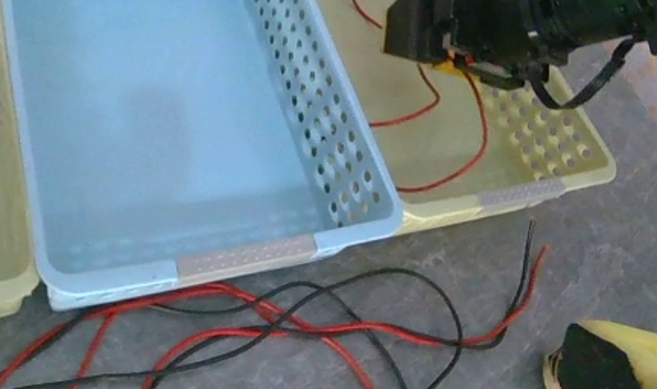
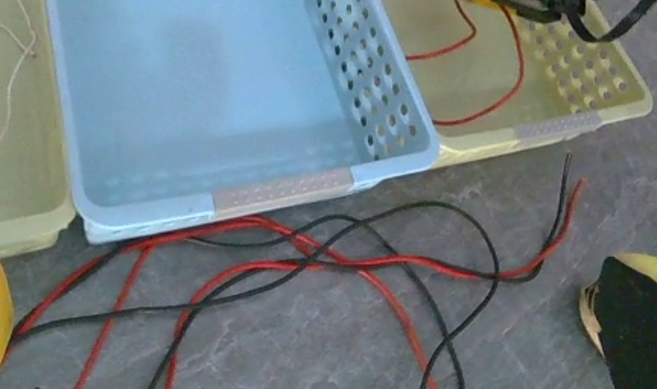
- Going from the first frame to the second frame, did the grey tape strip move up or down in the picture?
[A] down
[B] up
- [B] up
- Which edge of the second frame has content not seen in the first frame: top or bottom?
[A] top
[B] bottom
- [B] bottom
